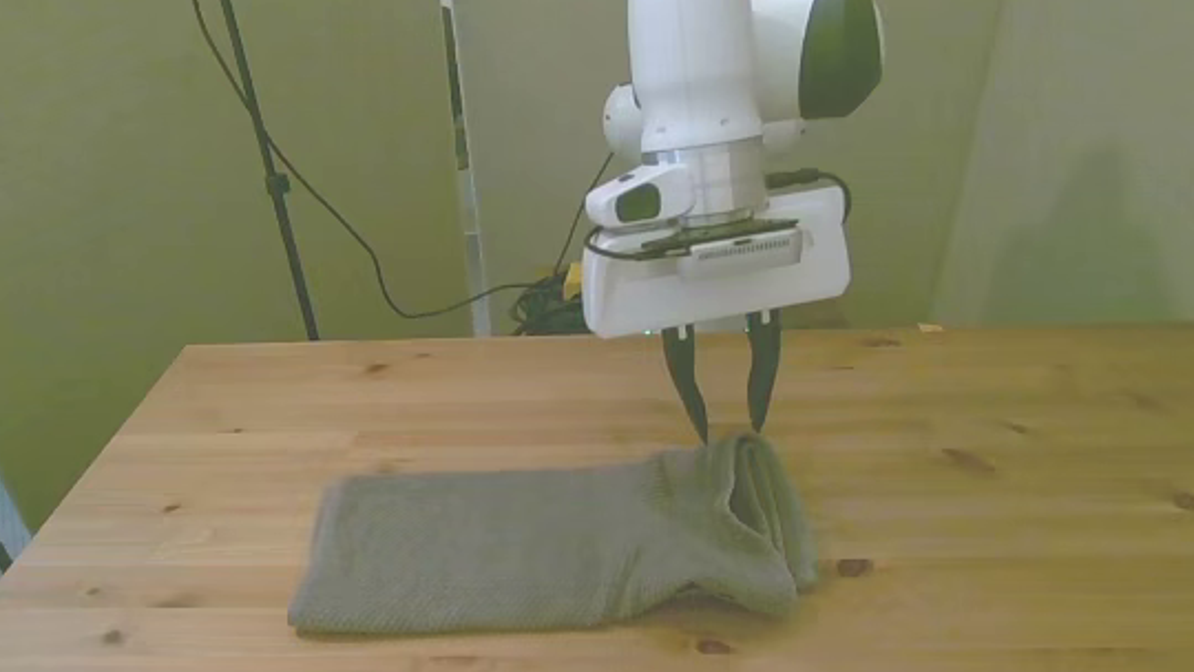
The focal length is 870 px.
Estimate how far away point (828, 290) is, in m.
0.647
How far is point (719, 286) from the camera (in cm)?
63.2
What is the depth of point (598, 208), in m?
0.593
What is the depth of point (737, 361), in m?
0.675
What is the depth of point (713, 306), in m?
0.635
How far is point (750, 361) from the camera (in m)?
0.660
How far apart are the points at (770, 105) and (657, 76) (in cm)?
11.6
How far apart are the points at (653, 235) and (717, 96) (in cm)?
9.9
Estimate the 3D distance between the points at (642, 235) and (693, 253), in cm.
4.5
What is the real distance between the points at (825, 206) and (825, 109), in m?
0.075
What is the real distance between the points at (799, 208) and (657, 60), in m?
0.148
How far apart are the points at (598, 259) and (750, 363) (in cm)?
14.7
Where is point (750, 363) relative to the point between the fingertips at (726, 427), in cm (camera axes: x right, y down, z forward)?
1.4, -4.9, -2.4
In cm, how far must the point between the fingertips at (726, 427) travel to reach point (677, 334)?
9.1
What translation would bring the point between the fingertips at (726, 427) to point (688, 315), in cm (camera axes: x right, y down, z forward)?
-3.6, -8.4, -4.9
